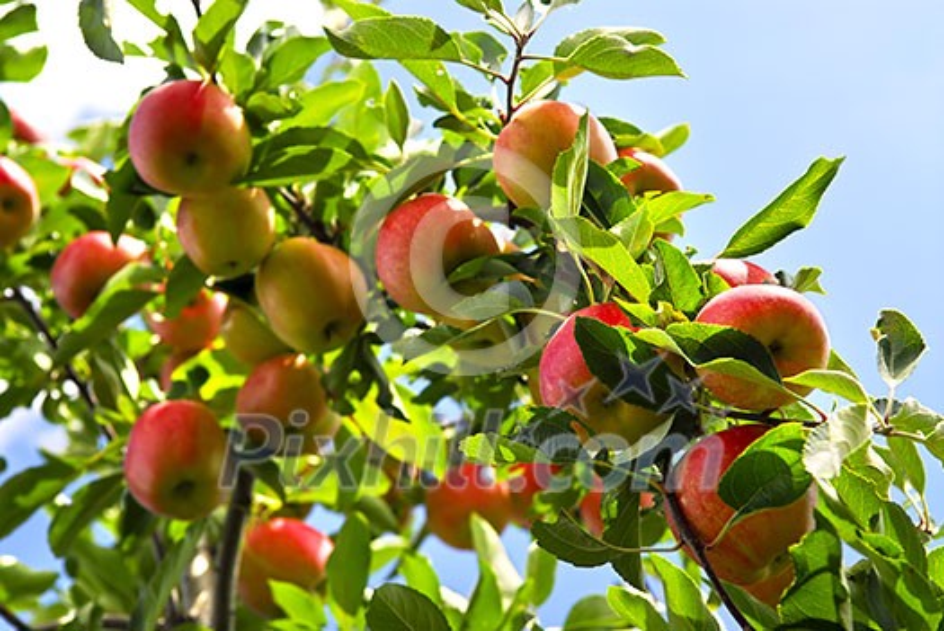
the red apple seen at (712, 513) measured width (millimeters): 75
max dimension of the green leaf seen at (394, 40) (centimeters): 7.4
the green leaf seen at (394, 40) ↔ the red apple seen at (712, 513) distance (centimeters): 33.2
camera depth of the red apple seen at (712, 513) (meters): 0.874
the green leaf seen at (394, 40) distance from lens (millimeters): 1017
